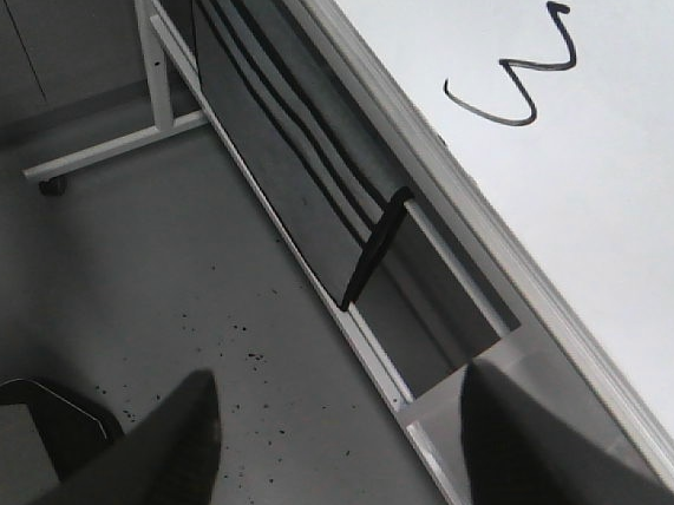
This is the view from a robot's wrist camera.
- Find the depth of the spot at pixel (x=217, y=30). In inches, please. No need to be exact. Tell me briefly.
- Its depth is about 26 in.
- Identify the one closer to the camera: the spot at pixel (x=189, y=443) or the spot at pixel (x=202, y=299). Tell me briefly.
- It looks like the spot at pixel (x=189, y=443) is nearer.
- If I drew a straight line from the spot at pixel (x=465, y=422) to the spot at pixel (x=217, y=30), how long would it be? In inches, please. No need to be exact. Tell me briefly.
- ~25 in
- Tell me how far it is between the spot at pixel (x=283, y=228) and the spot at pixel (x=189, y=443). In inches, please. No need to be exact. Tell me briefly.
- The distance is about 27 in.
